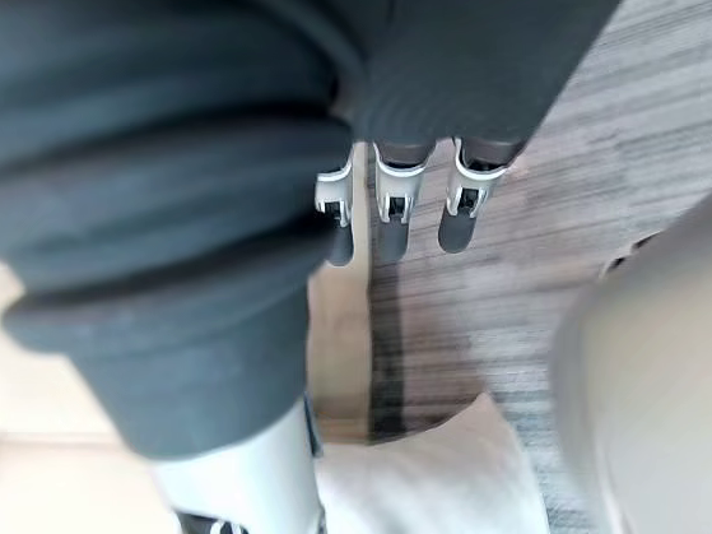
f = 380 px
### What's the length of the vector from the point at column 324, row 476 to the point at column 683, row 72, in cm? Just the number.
69

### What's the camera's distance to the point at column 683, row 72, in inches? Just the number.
21

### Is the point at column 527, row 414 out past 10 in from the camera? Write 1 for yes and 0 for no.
1

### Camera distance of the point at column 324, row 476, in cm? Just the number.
32

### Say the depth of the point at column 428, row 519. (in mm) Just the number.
305

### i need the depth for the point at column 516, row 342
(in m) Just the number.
0.54

